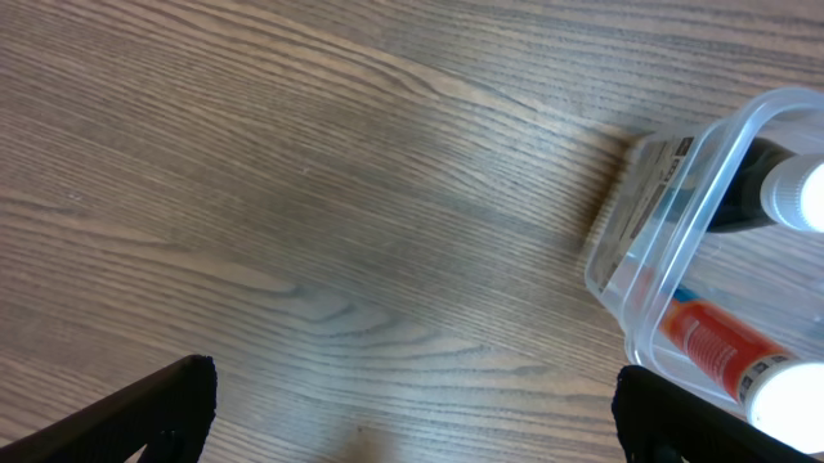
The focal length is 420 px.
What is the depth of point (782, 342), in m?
0.280
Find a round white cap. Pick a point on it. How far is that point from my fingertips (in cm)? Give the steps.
Where the fingertips would meet: at (408, 380), depth ≈ 9.5 cm
Round white cap: at (793, 181), depth ≈ 15.6 cm
Forward = object depth − fingertip depth = 15.6 − 9.5 = 6.1 cm
Right of the fingertips ≈ 14.4 cm
Down from the fingertips ≈ -5.3 cm
Total distance = √(forward² + right² + down²) = √(6.1² + 14.4² + (-5.3)²) = 16.5 cm
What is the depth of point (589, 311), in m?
0.282
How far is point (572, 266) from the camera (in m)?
0.276
